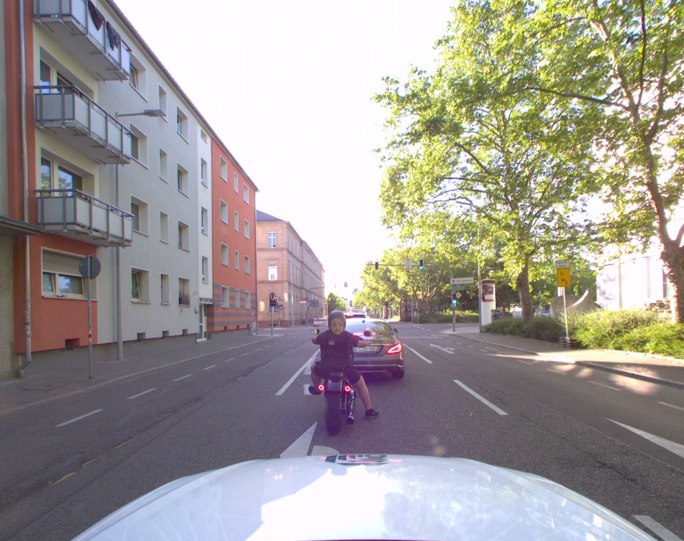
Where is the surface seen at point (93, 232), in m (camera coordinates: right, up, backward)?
(-7.07, 1.01, -11.01)

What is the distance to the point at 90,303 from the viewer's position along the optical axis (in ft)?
39.9

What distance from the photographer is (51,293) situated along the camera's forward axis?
437 inches

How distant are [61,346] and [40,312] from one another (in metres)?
1.17

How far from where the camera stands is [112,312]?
1318cm

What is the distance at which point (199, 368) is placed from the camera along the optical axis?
11.6 meters

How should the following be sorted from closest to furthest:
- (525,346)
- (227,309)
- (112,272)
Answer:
(112,272)
(525,346)
(227,309)

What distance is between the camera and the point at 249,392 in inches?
296

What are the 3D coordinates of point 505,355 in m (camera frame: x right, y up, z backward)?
(5.95, -3.05, -13.17)

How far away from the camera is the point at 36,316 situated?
10.1 metres

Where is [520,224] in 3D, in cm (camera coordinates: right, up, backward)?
(842, 208, -1778)

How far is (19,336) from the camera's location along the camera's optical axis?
9.59m

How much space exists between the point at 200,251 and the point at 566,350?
18.3 meters

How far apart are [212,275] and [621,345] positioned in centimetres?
2015

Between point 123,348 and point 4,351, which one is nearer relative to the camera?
point 4,351

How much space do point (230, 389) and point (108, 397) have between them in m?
2.45

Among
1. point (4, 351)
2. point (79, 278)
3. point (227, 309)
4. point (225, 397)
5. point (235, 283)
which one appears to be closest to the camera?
point (225, 397)

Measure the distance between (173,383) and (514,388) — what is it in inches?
307

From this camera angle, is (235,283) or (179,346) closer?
(179,346)

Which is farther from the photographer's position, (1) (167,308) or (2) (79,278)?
(1) (167,308)

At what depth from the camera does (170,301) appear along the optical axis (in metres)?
17.3

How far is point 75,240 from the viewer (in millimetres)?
11720

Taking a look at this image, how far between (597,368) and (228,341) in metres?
18.5
